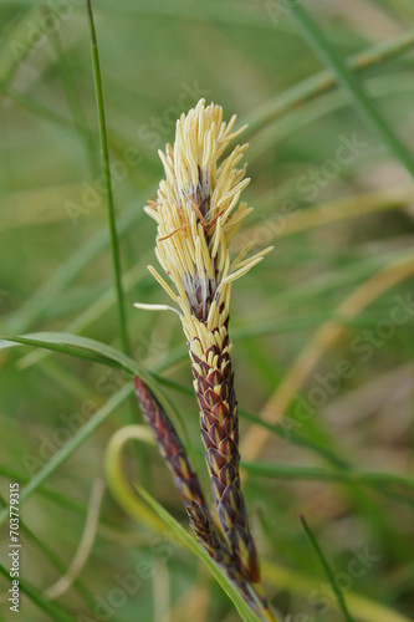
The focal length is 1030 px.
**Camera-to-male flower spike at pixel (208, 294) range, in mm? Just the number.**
83

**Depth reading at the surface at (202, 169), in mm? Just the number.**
82

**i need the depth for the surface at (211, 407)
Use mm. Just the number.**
82

